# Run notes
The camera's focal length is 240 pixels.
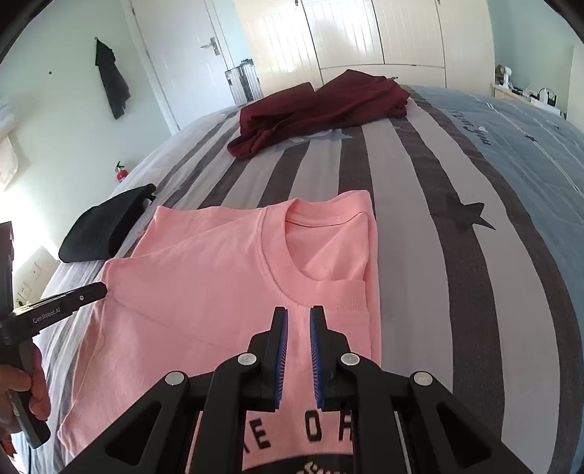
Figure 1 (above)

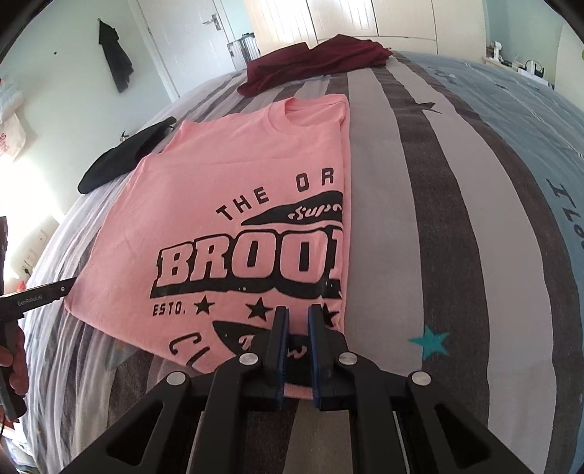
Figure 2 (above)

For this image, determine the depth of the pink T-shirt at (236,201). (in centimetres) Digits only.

18.6

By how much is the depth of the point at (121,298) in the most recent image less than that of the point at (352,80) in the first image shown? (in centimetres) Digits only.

34.3

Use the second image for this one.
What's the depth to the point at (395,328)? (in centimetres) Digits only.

10.5

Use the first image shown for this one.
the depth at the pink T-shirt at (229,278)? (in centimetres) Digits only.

19.7

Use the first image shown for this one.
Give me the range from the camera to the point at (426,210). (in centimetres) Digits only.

21.5

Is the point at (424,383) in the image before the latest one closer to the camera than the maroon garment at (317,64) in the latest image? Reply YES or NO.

YES

